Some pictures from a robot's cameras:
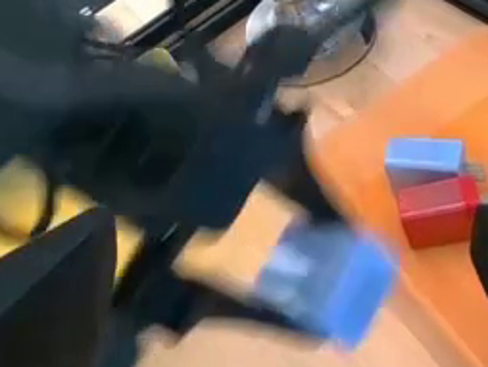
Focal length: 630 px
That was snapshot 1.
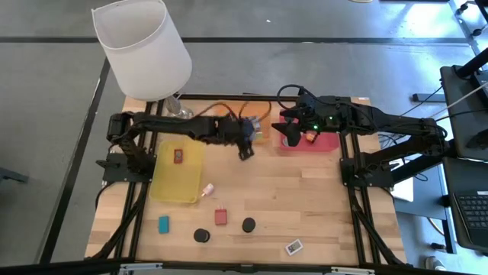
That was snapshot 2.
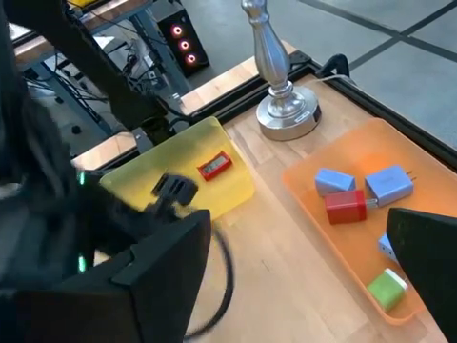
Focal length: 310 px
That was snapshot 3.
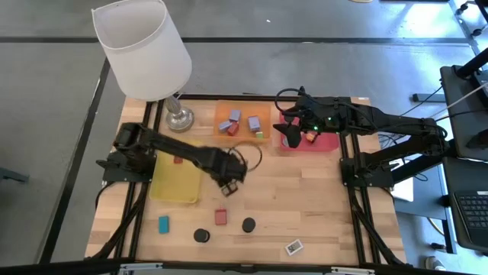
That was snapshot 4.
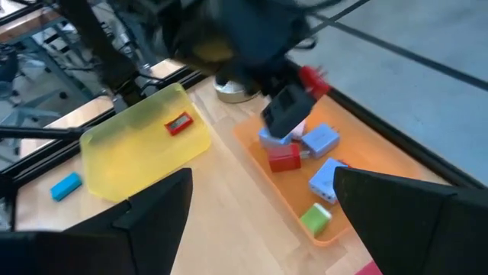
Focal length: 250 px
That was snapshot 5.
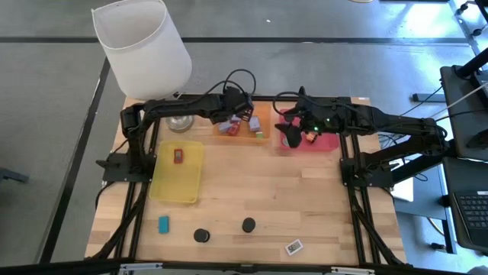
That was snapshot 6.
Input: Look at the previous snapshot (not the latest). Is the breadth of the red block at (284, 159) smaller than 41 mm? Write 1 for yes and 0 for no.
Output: 0
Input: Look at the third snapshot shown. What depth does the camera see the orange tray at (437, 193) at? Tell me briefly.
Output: I'd say 442 mm.
